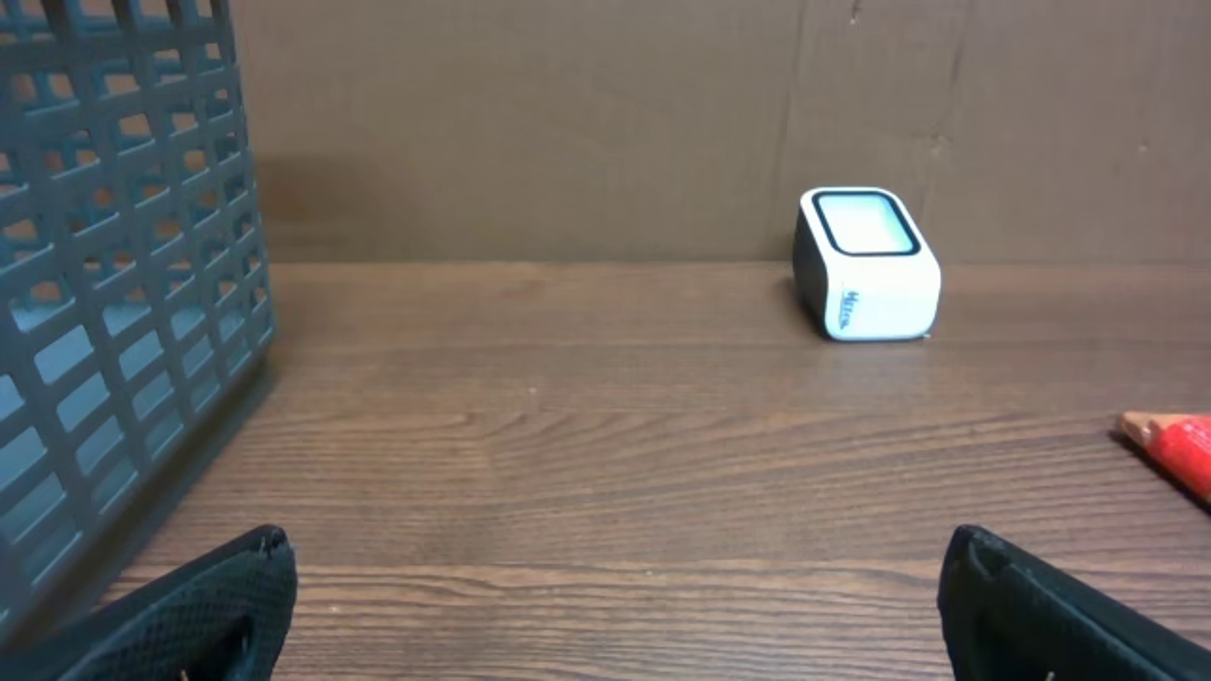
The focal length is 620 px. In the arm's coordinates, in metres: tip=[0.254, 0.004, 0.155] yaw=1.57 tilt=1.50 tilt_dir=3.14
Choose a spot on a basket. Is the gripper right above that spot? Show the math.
Basket: at (137, 311)
Where the gripper would land: below the picture
Gap right in the picture ≈ -0.213 m
Gap up in the picture ≈ 0.184 m
Picture right, in the arm's axes = (cos(yaw), sin(yaw)) = (cos(1.57), sin(1.57)) = (0.001, 1.000)
Picture up, in the arm's axes = (-sin(yaw), cos(yaw)) = (-1.000, 0.001)
Move = gap right × picture right + gap up × picture up = -0.213 × (0.001, 1.000) + 0.184 × (-1.000, 0.001) = (-0.184, -0.213) m
Goal = tip + move = (0.254, 0.004) + (-0.184, -0.213) = (0.070, -0.209) m
Length of the move = √((-0.184)² + (-0.213)²) = 0.281 m
Lined up (within 0.02 m)? 0.281 ≥ 0.02, so no
